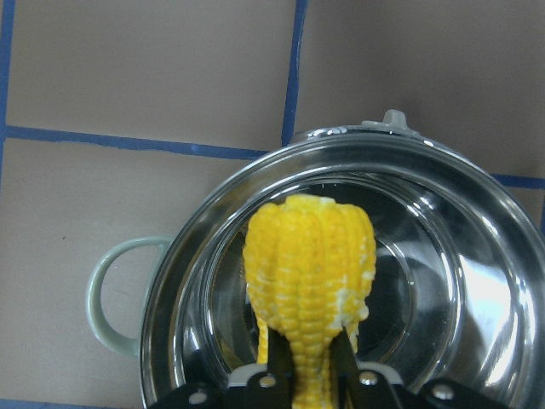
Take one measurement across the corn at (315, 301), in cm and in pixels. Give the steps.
Physical size ≈ 4.5 cm
Edge pixels: (250, 301), (364, 301)
Size in the image = 364 - 250 = 114 px
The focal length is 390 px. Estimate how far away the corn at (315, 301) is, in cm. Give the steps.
Distance from the camera = focal length * physical size / size in the image = 390 * 4.5 / 114 = 15.4 cm
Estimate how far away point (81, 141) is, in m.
0.34
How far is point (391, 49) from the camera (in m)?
0.34
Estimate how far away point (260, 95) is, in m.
0.34
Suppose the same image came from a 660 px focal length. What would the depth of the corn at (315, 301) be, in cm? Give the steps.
Distance from the camera = focal length * physical size / size in the image = 660 * 4.5 / 114 = 26.1 cm
